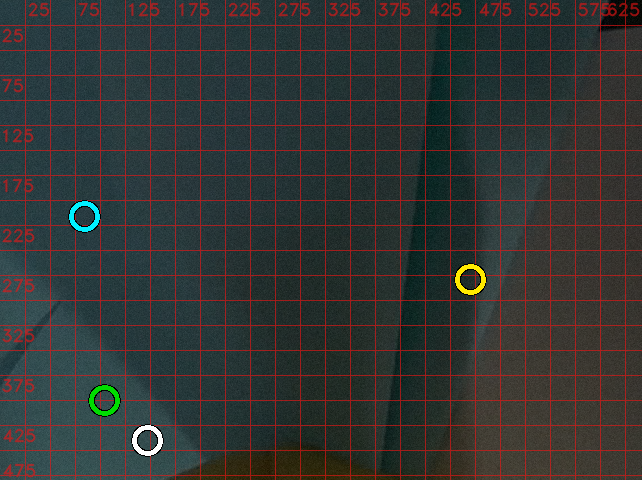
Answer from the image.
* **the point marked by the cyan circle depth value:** 10.1 centimeters.
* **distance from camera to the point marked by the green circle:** 10.7 centimeters.
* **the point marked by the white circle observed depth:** 10.5 centimeters.
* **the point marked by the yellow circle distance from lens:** 8.1 centimeters.
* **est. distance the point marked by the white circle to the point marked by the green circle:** 0.7 centimeters.
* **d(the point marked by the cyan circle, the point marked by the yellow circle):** 4.6 centimeters.
